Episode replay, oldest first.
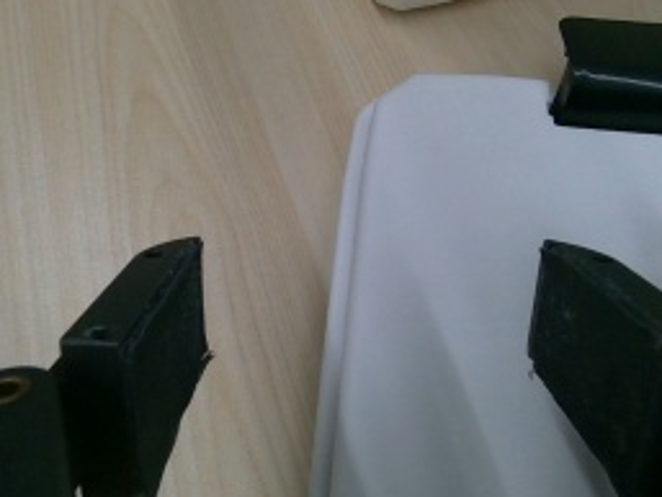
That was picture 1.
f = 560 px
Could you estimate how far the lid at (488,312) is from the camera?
14.1 cm.
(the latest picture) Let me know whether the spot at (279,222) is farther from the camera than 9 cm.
Yes.
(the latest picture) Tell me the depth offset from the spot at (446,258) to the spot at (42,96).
Roughly 5.3 cm.
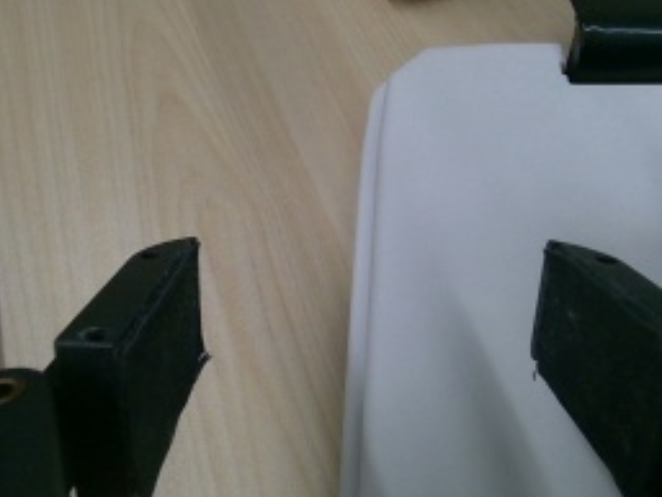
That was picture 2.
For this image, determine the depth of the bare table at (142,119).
It's roughly 20.9 cm from the lens.
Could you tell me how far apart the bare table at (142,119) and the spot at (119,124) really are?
Looks like 0.9 cm.
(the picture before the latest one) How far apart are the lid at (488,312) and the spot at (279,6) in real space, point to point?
They're about 14.7 cm apart.
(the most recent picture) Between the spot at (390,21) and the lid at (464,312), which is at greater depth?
The more distant is the spot at (390,21).
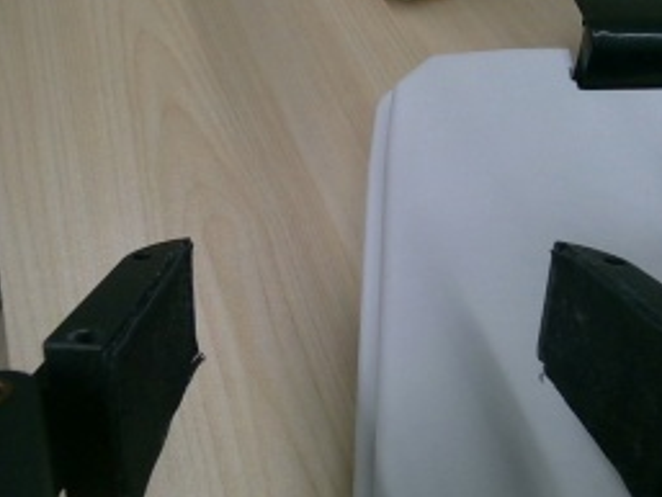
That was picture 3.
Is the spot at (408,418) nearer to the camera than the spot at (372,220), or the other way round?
Going with the spot at (408,418).
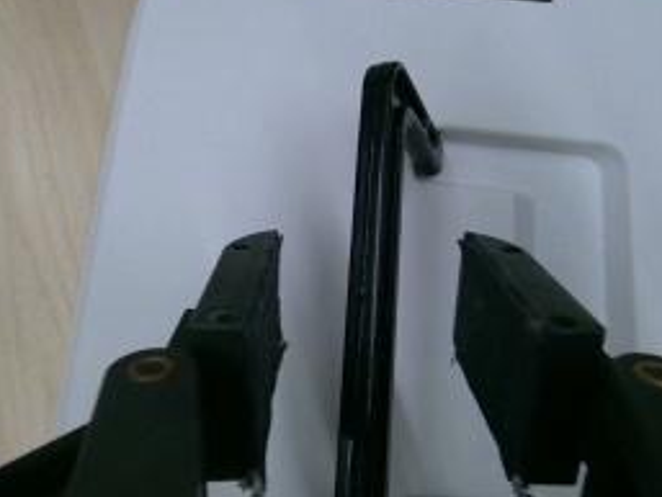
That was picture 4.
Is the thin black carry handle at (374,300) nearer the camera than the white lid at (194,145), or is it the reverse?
The thin black carry handle is nearer the lens.
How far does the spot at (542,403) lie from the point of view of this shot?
It's roughly 7.2 cm from the lens.
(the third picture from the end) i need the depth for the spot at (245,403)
About 16.2 cm from the camera.
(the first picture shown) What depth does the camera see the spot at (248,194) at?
18.6 cm from the camera.
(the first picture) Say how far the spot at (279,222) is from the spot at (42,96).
About 10.2 cm, straight-line.
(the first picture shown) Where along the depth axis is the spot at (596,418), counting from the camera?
8.5 cm from the camera.
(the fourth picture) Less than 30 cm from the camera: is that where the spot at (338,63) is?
Yes.
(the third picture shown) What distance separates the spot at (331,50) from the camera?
Depth: 21.4 cm.
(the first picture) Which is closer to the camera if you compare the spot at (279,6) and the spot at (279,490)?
The spot at (279,490) is nearer.
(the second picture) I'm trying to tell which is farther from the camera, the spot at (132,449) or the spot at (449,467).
The spot at (449,467) is the farther one.
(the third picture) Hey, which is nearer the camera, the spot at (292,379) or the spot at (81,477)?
The spot at (81,477) is closer.
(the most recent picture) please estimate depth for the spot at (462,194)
Somewhere near 15.5 cm.
